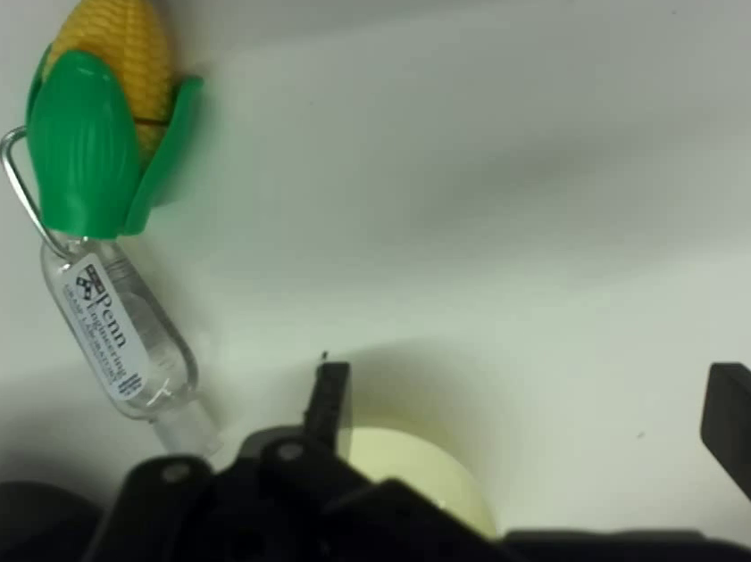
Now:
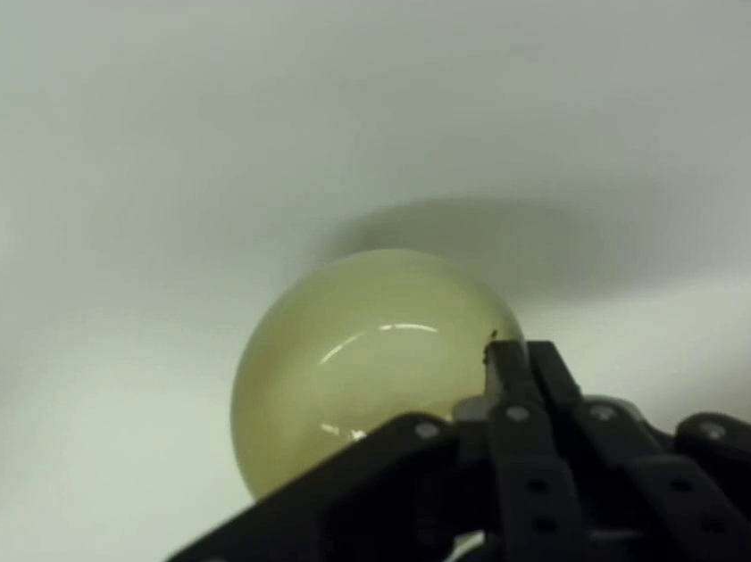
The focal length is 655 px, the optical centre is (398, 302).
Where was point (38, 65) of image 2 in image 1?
[280, 191]
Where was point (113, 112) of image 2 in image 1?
[350, 225]
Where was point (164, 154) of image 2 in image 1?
[399, 257]
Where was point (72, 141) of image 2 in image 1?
[313, 253]
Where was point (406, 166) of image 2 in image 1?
[630, 244]
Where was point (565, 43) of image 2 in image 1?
out of view
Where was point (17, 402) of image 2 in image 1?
hidden
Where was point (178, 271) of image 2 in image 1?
[414, 359]
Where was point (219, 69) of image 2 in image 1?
[448, 176]
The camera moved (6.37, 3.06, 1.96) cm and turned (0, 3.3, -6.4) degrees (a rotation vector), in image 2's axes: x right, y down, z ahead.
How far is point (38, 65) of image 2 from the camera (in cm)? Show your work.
Match in image 1: (280, 191)
Lens distortion: small
Corrected for the turn = (280, 191) rotated by (0, -3.3, 6.4) degrees = (254, 175)
Disparity in x = 254 - 38 = 216 px
Pixels from centre = 254 - 398 = -144 px
Depth = (focal length × move right - pixels from centre × move ahead) / disparity = (655 × 6.37 - (-144) × 1.96) / 216 = (4172.35 - (-282.24)) / 216 = 4454.59 / 216 = 20.6 cm
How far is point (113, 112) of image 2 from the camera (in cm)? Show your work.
Match in image 1: (350, 225)
Lens distortion: small
Corrected for the turn = (350, 225) rotated by (0, -3.3, 6.4) degrees = (321, 218)
Disparity in x = 321 - 113 = 208 px
Pixels from centre = 321 - 398 = -77 px
Depth = (focal length × move right - pixels from centre × move ahead) / disparity = (655 × 6.37 - (-77) × 1.96) / 208 = (4172.35 - (-150.92)) / 208 = 4323.27 / 208 = 20.8 cm
